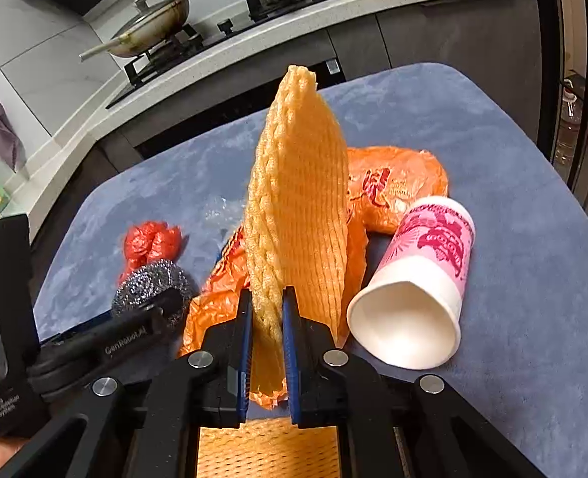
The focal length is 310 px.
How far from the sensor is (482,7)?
0.49 meters

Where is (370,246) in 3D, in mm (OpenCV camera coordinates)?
(57, 6, 228)

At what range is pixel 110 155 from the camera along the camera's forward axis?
76.4 cm

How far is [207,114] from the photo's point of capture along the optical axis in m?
0.71

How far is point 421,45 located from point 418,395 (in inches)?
30.08

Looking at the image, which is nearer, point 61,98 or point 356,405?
point 356,405

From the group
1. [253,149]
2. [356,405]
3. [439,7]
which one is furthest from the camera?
[439,7]

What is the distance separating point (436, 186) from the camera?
0.679ft

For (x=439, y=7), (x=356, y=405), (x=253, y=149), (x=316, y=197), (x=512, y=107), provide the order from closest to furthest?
(x=356, y=405) < (x=316, y=197) < (x=253, y=149) < (x=439, y=7) < (x=512, y=107)

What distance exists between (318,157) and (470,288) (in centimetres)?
13.6

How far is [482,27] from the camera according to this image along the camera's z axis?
53.2 cm

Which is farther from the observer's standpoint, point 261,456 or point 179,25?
point 179,25

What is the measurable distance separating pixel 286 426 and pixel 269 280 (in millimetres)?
96

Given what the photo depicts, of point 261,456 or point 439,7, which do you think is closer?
point 261,456

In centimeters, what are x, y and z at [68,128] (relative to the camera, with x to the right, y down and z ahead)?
(-69.4, -33.5, 73.4)

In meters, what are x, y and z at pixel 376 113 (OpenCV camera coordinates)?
(0.097, -0.142, 0.331)

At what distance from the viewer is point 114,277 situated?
0.32m

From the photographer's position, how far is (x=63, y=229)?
57.2 cm

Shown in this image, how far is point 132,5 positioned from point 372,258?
1.32m

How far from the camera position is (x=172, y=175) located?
1.358 ft

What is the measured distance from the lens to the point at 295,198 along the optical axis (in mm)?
119

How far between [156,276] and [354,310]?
0.17 m

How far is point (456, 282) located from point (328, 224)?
0.213ft
